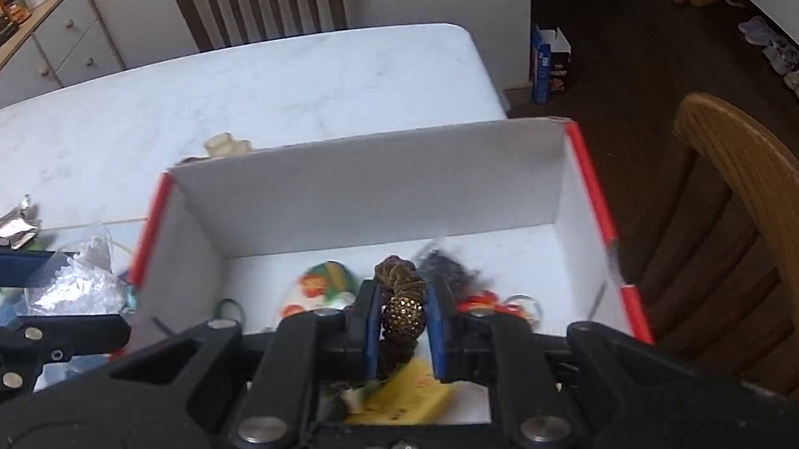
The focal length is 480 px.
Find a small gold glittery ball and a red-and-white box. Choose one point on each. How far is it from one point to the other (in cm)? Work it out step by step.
Small gold glittery ball: pixel (403, 314), depth ≈ 13.2 cm
Red-and-white box: pixel (511, 197), depth ≈ 34.3 cm
Gap across the image ≈ 8.0 cm
Depth gap = 34.3 − 13.2 = 21.1 cm
Distance = √(gap across the image² + depth gap²) = √(8.0² + 21.1²) = 22.6 cm
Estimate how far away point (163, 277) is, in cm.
28.0
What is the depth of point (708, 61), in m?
1.689
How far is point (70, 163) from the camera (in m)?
0.514
